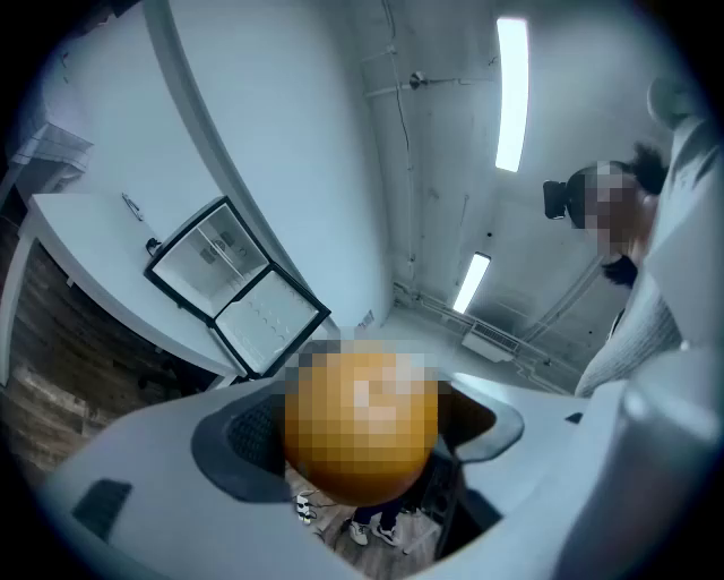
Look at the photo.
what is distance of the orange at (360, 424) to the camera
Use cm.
6.8 centimetres
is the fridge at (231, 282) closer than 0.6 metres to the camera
no
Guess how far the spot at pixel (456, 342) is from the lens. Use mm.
3387 millimetres
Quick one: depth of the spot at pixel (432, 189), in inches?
78.3 inches
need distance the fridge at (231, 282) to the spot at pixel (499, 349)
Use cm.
382.6 centimetres
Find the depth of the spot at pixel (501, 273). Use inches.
85.8 inches
